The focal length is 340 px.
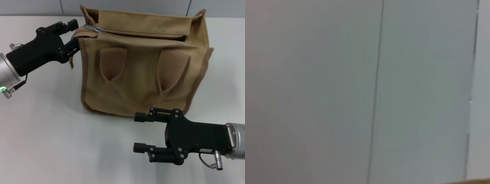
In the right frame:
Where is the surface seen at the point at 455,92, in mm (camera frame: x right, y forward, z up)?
(209, 815, -2)

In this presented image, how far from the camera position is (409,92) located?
658 millimetres

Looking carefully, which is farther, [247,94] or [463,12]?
[463,12]

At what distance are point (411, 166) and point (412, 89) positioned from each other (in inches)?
5.97

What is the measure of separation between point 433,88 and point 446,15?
0.17 meters

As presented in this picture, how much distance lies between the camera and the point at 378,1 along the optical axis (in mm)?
571

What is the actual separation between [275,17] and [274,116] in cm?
12.1

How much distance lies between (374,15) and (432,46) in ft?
0.66

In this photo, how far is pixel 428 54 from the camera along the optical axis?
0.71m

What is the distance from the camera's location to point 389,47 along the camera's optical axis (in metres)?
0.60

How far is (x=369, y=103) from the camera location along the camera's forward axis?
56.1 cm

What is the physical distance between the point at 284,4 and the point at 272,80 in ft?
0.32

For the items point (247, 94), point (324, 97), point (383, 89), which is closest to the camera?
point (247, 94)

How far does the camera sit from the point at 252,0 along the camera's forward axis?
15.44 inches

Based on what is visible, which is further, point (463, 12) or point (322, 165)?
point (463, 12)

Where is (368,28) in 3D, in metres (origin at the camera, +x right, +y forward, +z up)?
(0.001, 0.553, 0.103)

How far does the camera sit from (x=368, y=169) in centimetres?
56.7

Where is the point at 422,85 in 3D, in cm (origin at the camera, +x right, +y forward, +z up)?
(11.2, 69.6, 1.3)

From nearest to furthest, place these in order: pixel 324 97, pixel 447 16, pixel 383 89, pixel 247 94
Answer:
pixel 247 94, pixel 324 97, pixel 383 89, pixel 447 16

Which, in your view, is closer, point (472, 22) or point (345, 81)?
point (345, 81)

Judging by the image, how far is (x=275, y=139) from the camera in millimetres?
421

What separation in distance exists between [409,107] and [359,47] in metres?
0.18

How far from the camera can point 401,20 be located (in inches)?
24.71
